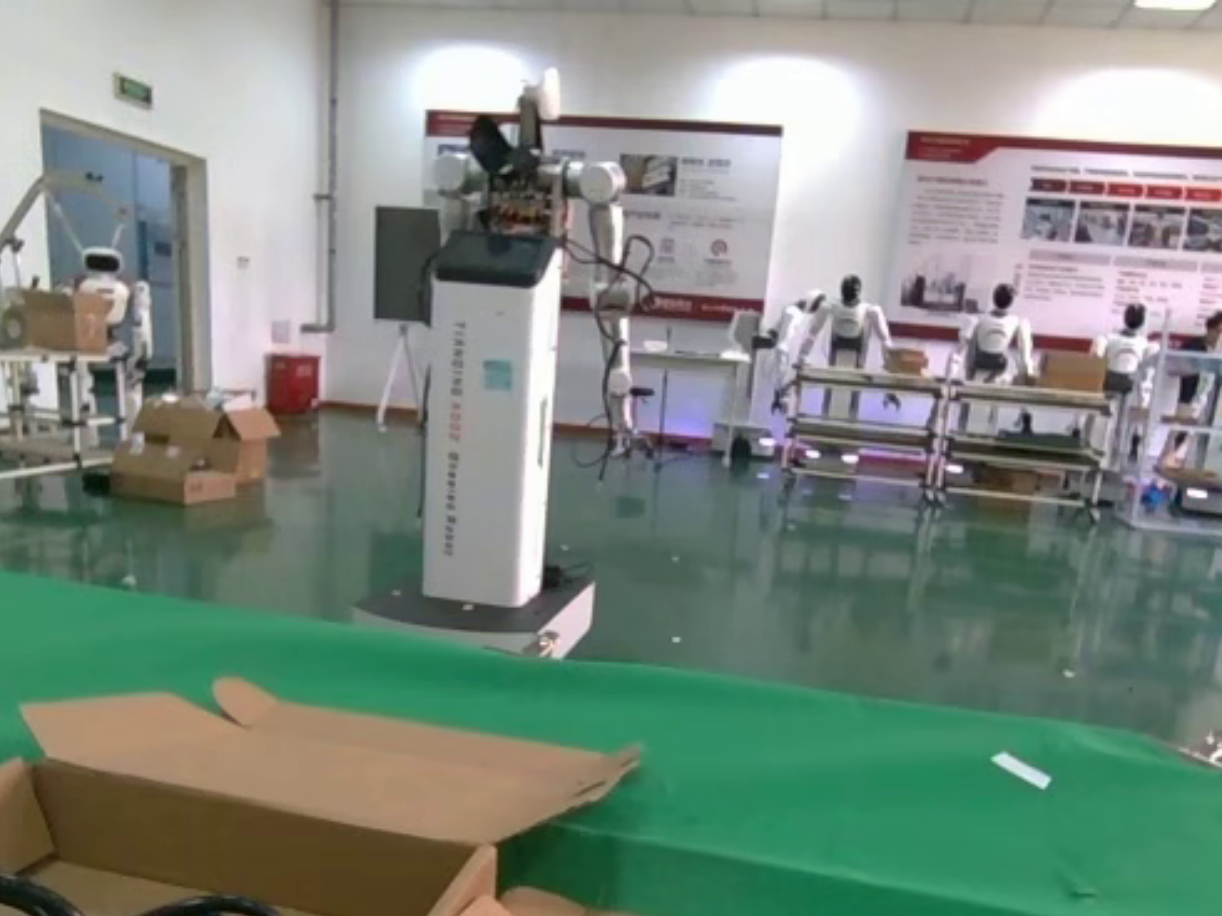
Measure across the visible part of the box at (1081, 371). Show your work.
Actual size ≈ 34.3 cm
Opposite edges: (1042, 368), (1104, 374)
Size in the image = √((1104 - 1042)² + (374 - 368)²) = 62 px
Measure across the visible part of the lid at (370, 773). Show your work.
Actual size ≈ 31.0 cm
Opposite edges: (29, 722), (577, 804)
Size in the image = √((577 - 29)² + (804 - 722)²) = 554 px
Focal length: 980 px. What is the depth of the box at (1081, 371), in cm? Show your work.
Distance = focal length · actual size / size in the image = 980 · 34.3 / 62 = 542.2 cm
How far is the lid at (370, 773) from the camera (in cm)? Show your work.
Distance = focal length · actual size / size in the image = 980 · 31.0 / 554 = 54.8 cm
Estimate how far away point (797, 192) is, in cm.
615.9
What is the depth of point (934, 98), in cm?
590.2
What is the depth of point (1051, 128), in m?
5.816
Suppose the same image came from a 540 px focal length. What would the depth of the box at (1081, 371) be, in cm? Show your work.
Distance = focal length · actual size / size in the image = 540 · 34.3 / 62 = 298.7 cm
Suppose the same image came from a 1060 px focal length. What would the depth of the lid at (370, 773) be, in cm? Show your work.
Distance = focal length · actual size / size in the image = 1060 · 31.0 / 554 = 59.3 cm
